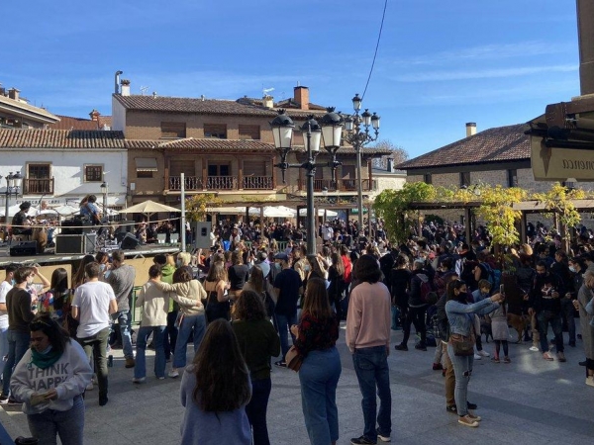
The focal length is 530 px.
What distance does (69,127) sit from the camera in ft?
166

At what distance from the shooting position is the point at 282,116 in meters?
9.27

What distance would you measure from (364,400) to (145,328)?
3.14 metres

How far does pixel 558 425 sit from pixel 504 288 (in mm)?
2939

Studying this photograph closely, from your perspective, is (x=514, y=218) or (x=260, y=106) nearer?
(x=514, y=218)

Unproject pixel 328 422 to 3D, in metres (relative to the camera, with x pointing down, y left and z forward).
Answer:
(1.66, -0.26, 4.36)

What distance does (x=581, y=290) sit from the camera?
6.49m

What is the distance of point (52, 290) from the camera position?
660 centimetres

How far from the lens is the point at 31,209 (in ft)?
78.4

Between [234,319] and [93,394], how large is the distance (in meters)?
3.16

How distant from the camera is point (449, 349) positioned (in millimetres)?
5206

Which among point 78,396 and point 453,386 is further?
point 453,386

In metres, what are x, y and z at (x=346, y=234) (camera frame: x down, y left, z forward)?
(0.53, -2.15, 22.51)

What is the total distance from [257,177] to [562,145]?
31226 mm

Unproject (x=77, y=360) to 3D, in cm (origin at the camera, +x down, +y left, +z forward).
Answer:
(97, 154, 372)

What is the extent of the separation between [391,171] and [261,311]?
4844cm

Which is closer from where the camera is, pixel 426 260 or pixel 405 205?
pixel 426 260

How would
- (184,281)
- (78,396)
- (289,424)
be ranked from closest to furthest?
(78,396) < (289,424) < (184,281)

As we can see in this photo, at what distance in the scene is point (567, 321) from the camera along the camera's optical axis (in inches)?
331

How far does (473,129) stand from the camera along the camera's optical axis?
132 feet

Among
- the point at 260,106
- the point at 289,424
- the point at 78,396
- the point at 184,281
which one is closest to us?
the point at 78,396

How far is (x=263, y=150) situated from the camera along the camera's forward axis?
115 feet

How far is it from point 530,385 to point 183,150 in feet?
95.2
